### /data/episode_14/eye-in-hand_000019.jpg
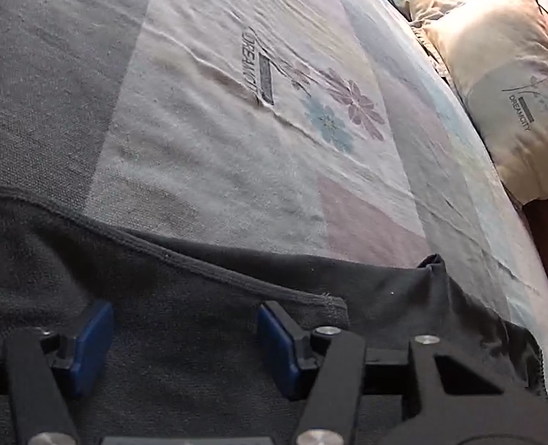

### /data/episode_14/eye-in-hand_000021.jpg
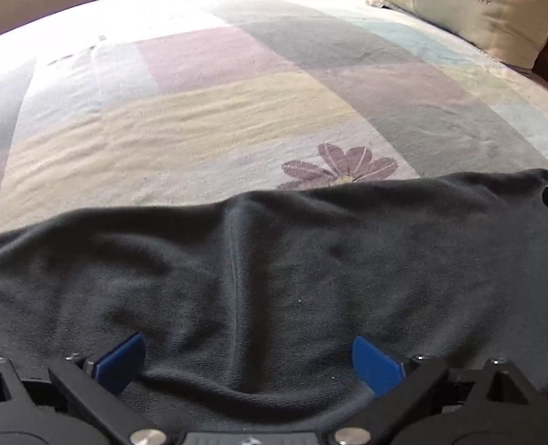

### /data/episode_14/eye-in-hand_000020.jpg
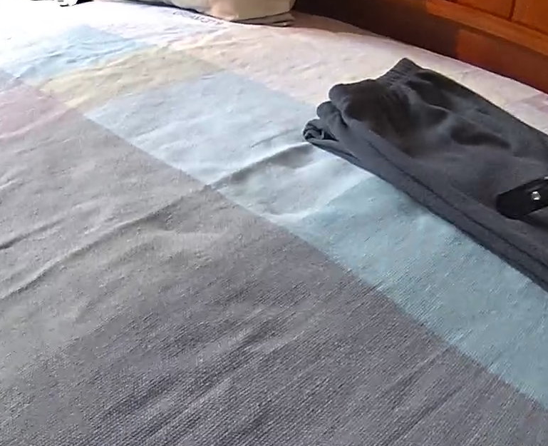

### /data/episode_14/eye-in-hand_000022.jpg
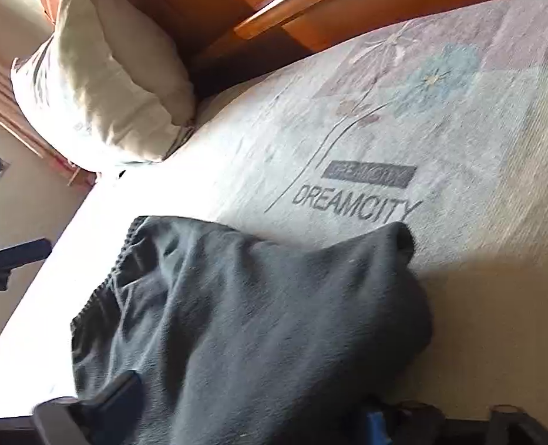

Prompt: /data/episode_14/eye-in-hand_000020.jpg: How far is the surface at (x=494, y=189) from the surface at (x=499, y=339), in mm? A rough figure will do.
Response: 122 millimeters.

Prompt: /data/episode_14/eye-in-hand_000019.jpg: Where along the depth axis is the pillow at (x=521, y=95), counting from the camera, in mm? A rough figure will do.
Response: 1013 millimeters.

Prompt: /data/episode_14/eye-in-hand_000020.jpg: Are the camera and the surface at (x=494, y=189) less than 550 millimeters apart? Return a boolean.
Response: True

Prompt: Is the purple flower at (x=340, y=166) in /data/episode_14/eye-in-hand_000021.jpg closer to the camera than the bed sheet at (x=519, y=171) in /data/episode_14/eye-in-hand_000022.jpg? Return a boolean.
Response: False

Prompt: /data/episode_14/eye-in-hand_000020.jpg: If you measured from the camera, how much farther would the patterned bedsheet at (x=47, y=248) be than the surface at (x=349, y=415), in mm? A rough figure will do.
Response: 79 millimeters.

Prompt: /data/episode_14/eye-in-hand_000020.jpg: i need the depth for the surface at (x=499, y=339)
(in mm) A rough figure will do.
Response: 261 millimeters.

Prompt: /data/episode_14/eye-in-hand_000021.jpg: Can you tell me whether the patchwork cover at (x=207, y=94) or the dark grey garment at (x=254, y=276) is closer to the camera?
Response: The dark grey garment.

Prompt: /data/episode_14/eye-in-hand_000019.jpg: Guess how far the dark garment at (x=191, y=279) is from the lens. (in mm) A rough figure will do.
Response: 200 millimeters.

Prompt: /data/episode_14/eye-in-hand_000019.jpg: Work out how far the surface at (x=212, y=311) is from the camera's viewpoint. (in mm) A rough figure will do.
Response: 201 millimeters.

